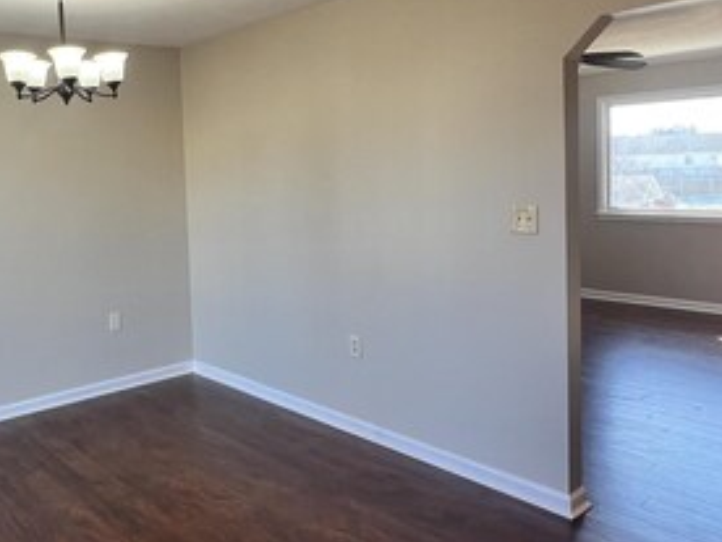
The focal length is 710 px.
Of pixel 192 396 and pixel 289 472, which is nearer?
pixel 289 472

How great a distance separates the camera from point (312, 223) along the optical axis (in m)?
4.23

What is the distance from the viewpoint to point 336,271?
4161mm

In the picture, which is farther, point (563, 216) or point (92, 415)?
point (92, 415)

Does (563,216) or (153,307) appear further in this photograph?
(153,307)

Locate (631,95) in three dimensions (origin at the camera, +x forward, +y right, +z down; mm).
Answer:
(7644, 2589, -1786)

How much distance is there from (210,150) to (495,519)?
2897mm

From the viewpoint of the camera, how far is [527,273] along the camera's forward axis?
3328 mm

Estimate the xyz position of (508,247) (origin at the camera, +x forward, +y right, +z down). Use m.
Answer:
(3.37, 0.62, -0.12)

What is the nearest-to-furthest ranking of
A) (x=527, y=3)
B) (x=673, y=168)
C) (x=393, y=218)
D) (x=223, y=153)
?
(x=527, y=3)
(x=393, y=218)
(x=223, y=153)
(x=673, y=168)

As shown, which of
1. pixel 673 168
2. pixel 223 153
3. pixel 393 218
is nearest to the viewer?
pixel 393 218

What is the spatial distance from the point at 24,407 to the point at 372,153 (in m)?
2.69

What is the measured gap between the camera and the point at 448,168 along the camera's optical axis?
3.52 meters

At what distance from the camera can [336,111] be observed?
397cm

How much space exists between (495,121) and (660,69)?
16.1 feet

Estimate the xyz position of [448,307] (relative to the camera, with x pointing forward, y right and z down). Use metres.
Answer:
(3.65, 0.38, 0.16)

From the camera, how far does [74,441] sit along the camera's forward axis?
3938 mm

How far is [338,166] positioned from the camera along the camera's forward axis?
402 centimetres

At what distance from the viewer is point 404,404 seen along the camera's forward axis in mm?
3935

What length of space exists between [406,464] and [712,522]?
4.22 ft

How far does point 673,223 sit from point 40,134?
19.5ft

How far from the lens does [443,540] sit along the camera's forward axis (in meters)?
3.11

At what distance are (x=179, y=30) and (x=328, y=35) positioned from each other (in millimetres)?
1052
